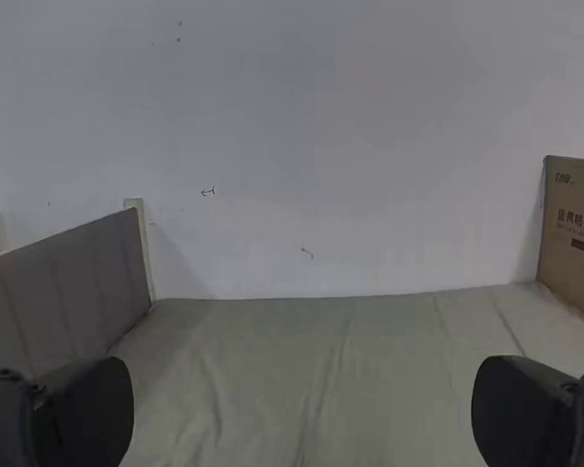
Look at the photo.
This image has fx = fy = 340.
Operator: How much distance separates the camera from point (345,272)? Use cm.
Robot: 117.5
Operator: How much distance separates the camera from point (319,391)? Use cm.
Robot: 69.1
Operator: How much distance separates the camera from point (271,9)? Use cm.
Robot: 97.4
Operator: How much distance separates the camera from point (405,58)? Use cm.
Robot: 99.1
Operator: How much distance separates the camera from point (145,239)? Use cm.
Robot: 117.5
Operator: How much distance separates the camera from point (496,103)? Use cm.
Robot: 100.4
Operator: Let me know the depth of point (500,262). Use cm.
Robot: 113.9
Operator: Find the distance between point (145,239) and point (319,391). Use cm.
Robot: 82.6
